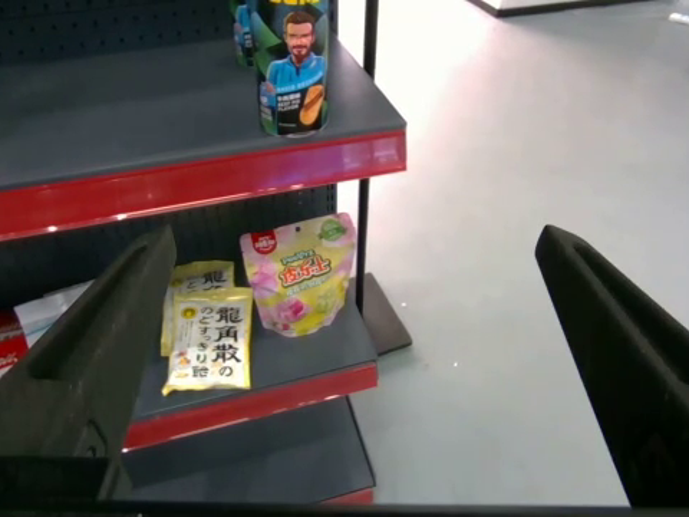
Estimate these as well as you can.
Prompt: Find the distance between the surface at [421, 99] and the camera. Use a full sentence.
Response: From the lens, the surface at [421, 99] is about 8.0 feet away.

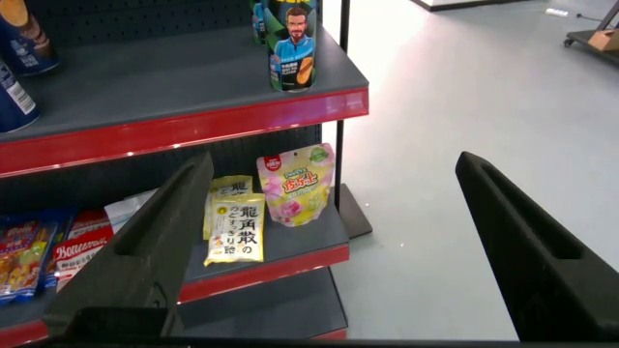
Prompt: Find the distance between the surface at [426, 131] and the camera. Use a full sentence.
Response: From the lens, the surface at [426, 131] is about 6.3 feet away.

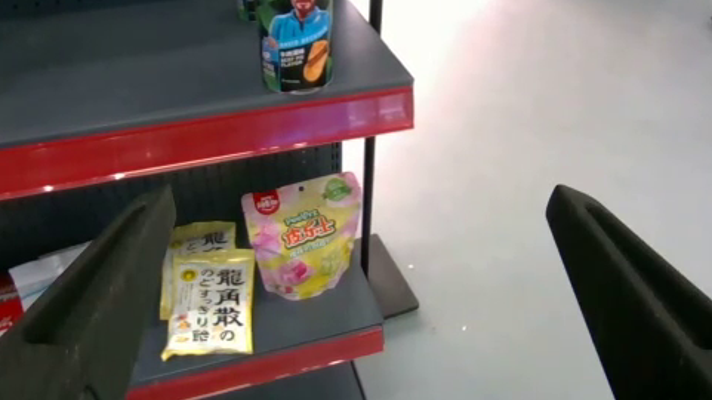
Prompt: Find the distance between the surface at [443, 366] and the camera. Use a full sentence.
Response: From the lens, the surface at [443, 366] is about 4.3 feet away.

